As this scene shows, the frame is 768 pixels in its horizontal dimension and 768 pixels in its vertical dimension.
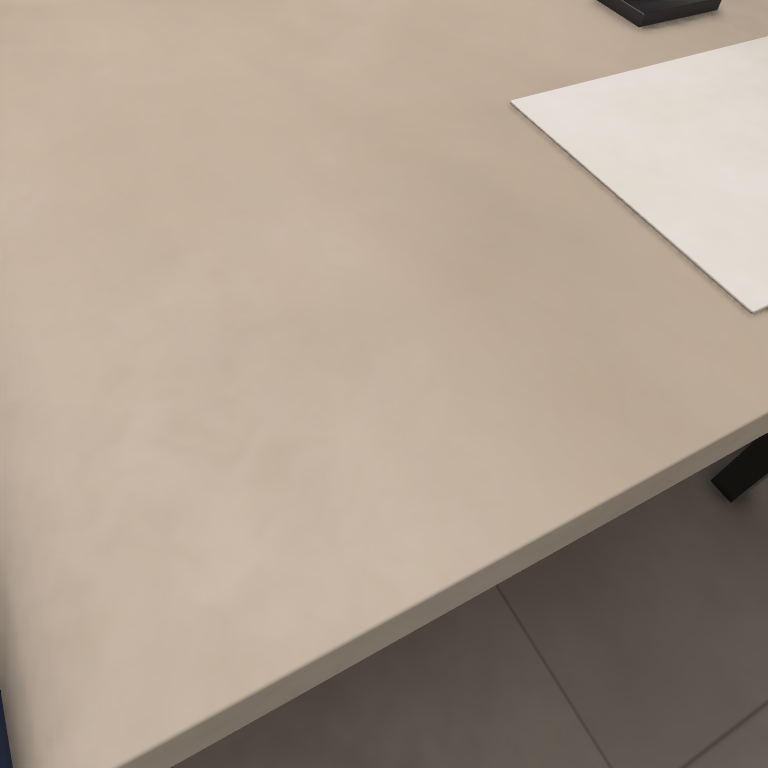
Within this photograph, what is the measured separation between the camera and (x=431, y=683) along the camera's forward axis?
0.966 meters

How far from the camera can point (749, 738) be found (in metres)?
0.947

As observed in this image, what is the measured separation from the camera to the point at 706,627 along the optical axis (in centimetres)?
104.3

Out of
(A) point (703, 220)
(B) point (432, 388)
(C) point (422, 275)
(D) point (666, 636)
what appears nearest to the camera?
(B) point (432, 388)

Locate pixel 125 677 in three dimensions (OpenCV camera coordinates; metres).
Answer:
(-0.108, 0.123, 0.250)

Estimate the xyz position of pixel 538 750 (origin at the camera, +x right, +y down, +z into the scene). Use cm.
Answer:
(23.8, 56.4, 92.0)

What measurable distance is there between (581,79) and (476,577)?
0.492m

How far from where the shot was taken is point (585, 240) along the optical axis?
0.430 m

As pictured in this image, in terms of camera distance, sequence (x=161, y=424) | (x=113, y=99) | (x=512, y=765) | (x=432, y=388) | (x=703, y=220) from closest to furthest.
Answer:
(x=161, y=424) < (x=432, y=388) < (x=703, y=220) < (x=113, y=99) < (x=512, y=765)

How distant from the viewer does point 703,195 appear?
0.465 metres

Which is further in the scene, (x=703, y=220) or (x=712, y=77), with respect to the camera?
(x=712, y=77)

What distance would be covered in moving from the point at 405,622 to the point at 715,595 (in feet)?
3.330

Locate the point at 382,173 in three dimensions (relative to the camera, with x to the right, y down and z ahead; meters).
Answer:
(-0.001, -0.163, 0.463)

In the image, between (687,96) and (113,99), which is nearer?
(113,99)

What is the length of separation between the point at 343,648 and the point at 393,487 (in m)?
0.080

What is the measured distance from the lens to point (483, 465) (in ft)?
1.045

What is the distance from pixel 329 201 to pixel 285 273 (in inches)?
3.17

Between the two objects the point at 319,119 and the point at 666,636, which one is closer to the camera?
the point at 319,119

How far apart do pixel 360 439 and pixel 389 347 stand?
0.067 metres

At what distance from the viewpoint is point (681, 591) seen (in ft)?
3.536

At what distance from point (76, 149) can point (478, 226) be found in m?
0.312

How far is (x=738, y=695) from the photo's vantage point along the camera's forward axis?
98.2 centimetres

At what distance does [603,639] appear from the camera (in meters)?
1.021
